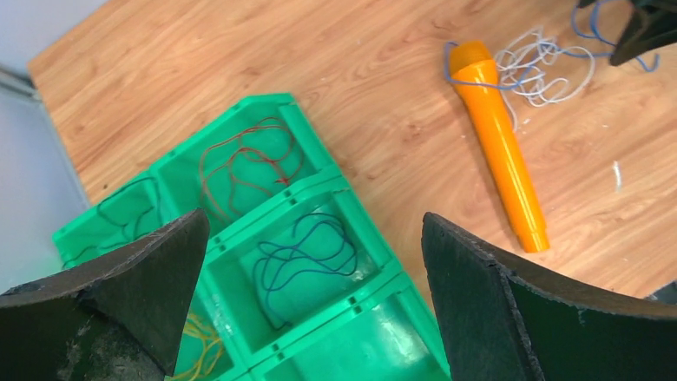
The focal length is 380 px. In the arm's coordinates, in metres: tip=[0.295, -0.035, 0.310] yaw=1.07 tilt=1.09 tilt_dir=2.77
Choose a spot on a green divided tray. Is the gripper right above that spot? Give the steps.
Green divided tray: at (285, 305)
Where the gripper would land: (370, 236)
Gap right in the picture: about -0.104 m
Gap up in the picture: about -0.080 m
Picture right, in the arm's axes = (cos(yaw), sin(yaw)) = (cos(1.07), sin(1.07)) = (0.480, 0.877)
Picture up, in the arm's axes = (-sin(yaw), cos(yaw)) = (-0.877, 0.480)
Move = gap right * picture right + gap up * picture up = -0.104 * (0.480, 0.877) + (-0.080) * (-0.877, 0.480) = (0.020, -0.130) m
Goal = tip + move = (0.295, -0.035) + (0.020, -0.130) = (0.315, -0.165) m
Distance to move = sqrt(0.020^2 + (-0.130)^2) = 0.132 m
Lined up (within 0.02 m)? 0.132 >= 0.02, so no
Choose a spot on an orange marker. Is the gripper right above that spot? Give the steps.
Orange marker: at (470, 62)
Where the gripper would land: (370, 236)
Gap right in the picture: about 0.109 m
Gap up in the picture: about 0.183 m
Picture right, in the arm's axes = (cos(yaw), sin(yaw)) = (cos(1.07), sin(1.07)) = (0.480, 0.877)
Picture up, in the arm's axes = (-sin(yaw), cos(yaw)) = (-0.877, 0.480)
Move = gap right * picture right + gap up * picture up = 0.109 * (0.480, 0.877) + 0.183 * (-0.877, 0.480) = (-0.108, 0.183) m
Goal = tip + move = (0.295, -0.035) + (-0.108, 0.183) = (0.187, 0.148) m
Distance to move = sqrt((-0.108)^2 + 0.183^2) = 0.212 m
Lined up (within 0.02 m)? 0.212 >= 0.02, so no
